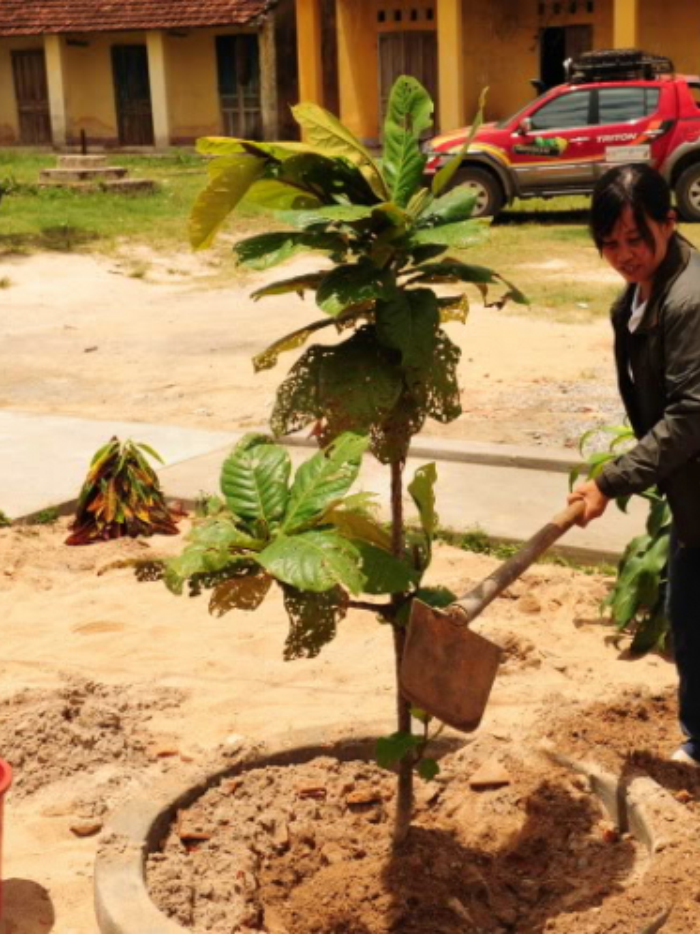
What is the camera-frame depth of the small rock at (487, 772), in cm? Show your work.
Edges: (469, 778), (511, 778)
True span across the view ≈ 11.9 cm
Span in pixels = 511 - 469 = 42 px
Focal length ≈ 1460 px
Distance from the camera = focal length × true span / span in pixels = 1460 × 11.9 / 42 = 413.7 cm
